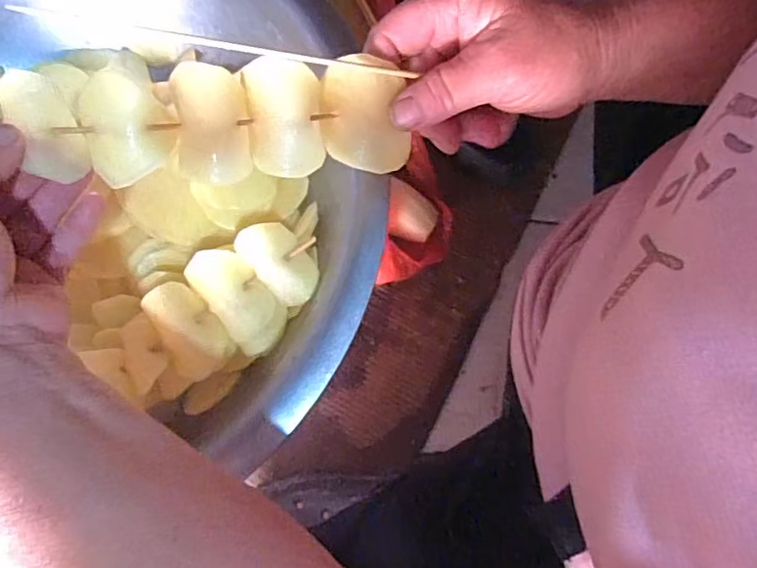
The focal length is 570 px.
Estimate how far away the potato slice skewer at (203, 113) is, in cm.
27.7
